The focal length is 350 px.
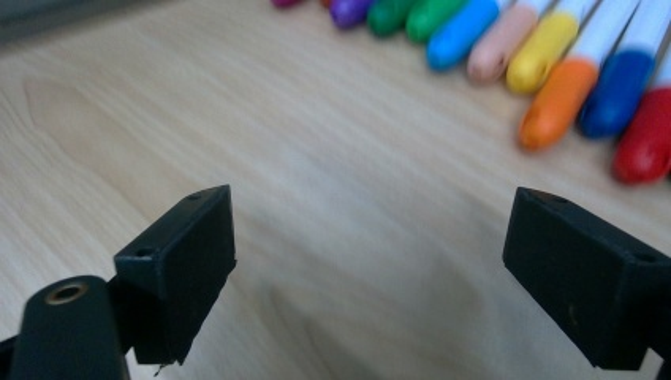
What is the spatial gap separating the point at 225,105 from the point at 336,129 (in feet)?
0.168

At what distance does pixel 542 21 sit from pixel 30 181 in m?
0.228

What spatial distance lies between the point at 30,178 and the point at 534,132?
19.5 cm

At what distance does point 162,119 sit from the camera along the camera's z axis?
14.9 cm

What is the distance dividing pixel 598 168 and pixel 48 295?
171mm

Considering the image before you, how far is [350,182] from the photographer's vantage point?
0.432ft

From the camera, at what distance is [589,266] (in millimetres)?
66

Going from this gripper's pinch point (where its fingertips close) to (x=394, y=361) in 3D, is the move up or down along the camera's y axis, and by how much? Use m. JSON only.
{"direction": "down", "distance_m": 0.045}

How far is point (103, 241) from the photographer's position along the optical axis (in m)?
0.121

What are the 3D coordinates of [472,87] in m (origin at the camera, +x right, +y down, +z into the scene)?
(0.062, -0.046, 0.156)

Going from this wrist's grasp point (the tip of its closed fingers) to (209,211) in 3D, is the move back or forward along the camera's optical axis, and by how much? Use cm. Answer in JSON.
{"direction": "back", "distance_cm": 3.5}

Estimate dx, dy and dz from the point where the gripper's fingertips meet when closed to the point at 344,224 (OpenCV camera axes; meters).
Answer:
(-0.006, 0.006, 0.011)

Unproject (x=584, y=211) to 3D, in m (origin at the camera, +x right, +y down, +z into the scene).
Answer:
(0.055, 0.005, 0.075)

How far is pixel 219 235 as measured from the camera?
8.1cm

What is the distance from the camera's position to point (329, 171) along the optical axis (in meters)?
0.134

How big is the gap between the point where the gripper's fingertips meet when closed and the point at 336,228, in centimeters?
1.5

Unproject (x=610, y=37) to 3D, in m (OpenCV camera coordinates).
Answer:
(0.123, -0.068, 0.153)

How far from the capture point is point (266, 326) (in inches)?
4.20

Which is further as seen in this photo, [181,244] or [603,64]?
[603,64]

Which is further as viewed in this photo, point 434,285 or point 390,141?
point 390,141

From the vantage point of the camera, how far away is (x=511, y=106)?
0.150 meters

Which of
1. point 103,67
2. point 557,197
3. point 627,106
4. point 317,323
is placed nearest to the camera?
point 557,197

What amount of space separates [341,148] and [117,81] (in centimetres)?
11.2

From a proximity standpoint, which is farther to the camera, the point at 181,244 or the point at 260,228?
the point at 260,228

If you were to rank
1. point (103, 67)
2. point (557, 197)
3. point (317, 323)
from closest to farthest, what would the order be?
point (557, 197) < point (317, 323) < point (103, 67)

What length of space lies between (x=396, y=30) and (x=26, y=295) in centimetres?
18.7

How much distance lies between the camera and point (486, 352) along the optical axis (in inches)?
4.03
